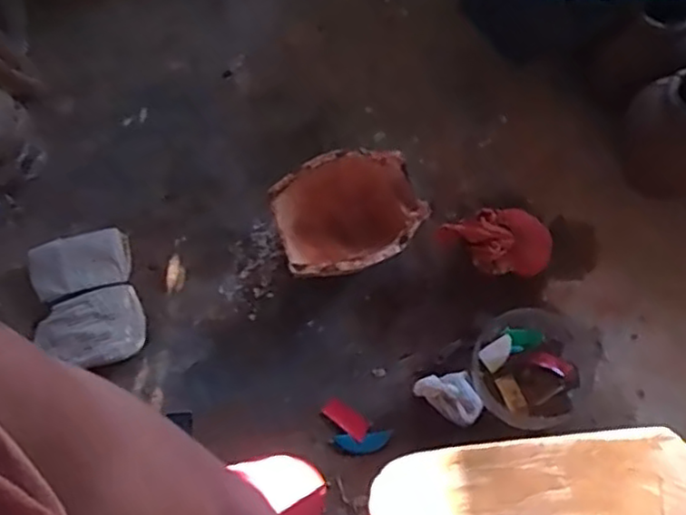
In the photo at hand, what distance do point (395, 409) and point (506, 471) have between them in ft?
2.179

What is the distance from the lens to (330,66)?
1.708 m

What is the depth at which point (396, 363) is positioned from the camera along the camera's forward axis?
4.812ft

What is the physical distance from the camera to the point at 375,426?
1.425m

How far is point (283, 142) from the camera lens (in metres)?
1.689

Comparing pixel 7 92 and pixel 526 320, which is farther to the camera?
pixel 7 92

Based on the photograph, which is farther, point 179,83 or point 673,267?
point 179,83

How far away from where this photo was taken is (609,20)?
4.797 feet

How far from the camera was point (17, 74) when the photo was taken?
1734 mm

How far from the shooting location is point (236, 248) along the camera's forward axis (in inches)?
62.79

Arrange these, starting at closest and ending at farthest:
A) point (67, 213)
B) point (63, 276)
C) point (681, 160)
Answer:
point (681, 160), point (63, 276), point (67, 213)

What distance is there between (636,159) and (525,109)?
0.953 feet

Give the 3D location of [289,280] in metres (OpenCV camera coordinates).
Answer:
(-0.121, 0.053, 1.542)

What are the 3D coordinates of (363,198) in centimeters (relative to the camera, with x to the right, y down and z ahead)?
(4.7, -13.6, 155.0)

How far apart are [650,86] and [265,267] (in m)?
0.920

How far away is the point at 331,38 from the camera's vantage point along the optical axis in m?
1.725

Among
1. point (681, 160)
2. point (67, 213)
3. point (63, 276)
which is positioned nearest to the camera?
point (681, 160)

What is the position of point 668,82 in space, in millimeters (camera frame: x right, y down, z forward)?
(658, -353, 1373)

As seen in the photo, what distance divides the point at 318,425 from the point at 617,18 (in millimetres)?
1076

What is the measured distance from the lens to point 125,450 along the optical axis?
266 mm

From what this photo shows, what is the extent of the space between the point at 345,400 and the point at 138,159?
0.746 m

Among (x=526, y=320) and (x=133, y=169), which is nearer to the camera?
(x=526, y=320)

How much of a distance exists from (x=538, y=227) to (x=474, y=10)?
53.2 centimetres
